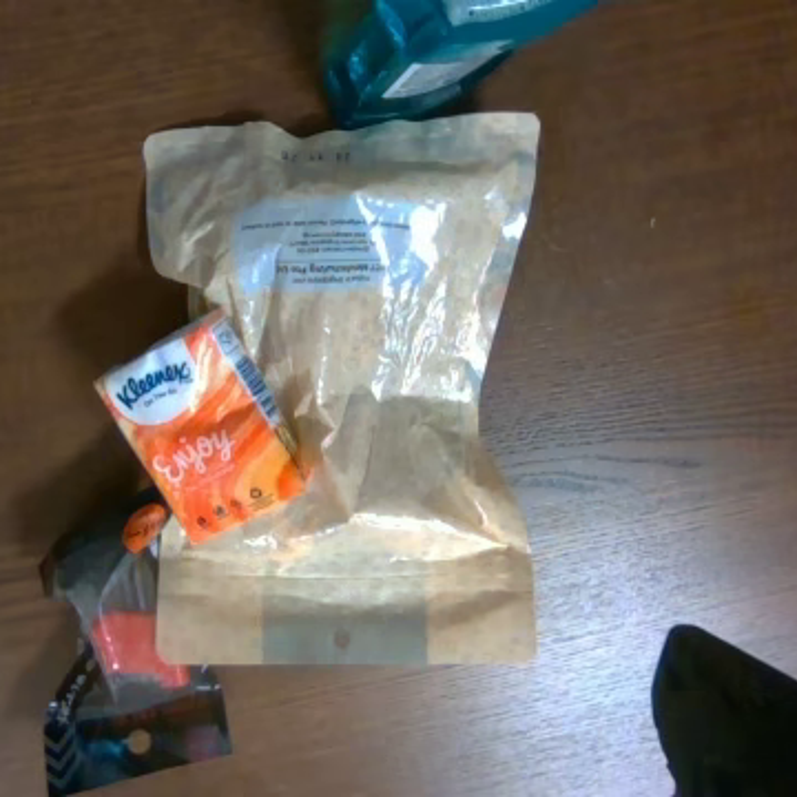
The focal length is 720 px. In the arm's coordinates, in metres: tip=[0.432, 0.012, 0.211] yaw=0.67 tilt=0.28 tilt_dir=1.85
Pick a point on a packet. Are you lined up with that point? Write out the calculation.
Packet: at (189, 399)
Spot straight below the gripper: (259, 413)
Error right in the image ≈ -0.025 m
Error up in the image ≈ 0.006 m
Image right, in the arm's axes = (cos(yaw), sin(yaw)) = (cos(0.67), sin(0.67)) = (0.784, 0.621)
Image up, in the arm's axes = (-sin(yaw), cos(yaw)) = (-0.621, 0.784)
Move = error right * image right + error up * image up = -0.025 * (0.784, 0.621) + 0.006 * (-0.621, 0.784) = (-0.023, -0.011) m
Target = tip + move = (0.432, 0.012) + (-0.023, -0.011) = (0.409, 0.001) m
Distance to move = sqrt((-0.023)^2 + (-0.011)^2) = 0.025 m
Lined up (within 0.02 m)? 0.025 >= 0.02, so no
